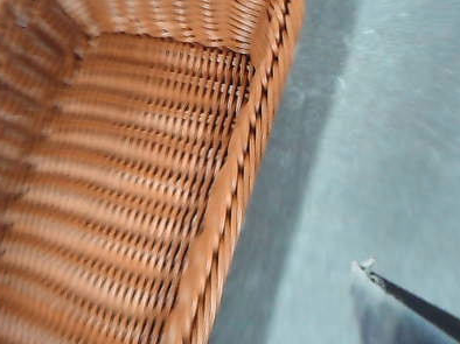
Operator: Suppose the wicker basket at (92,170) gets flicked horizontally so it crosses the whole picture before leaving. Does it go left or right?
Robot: right
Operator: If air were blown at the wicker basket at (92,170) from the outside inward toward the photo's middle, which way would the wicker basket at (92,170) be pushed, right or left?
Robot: right
